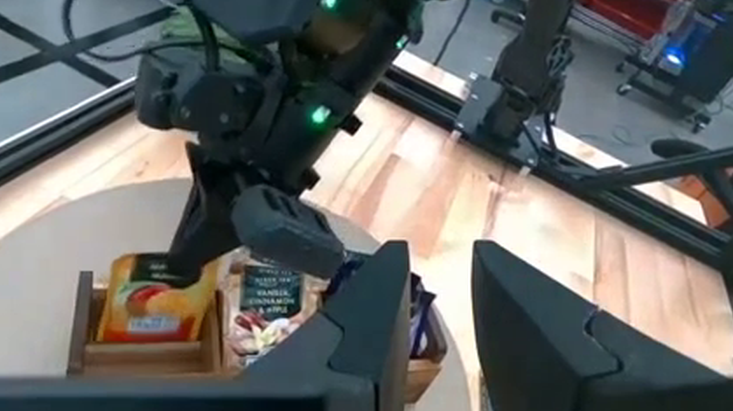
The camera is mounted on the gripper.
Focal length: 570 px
[request] I need the approach-axis distance from the fingertips to the wooden tray at (189,359). (Unit: metres) No need to be exact.
[reply] 0.22 m
[request] I'm trying to aim at the wooden tray at (189,359) — tell me the sideways and up/down shift. (Unit: metres) No need to be exact.
[reply] 0.15 m left and 0.20 m down
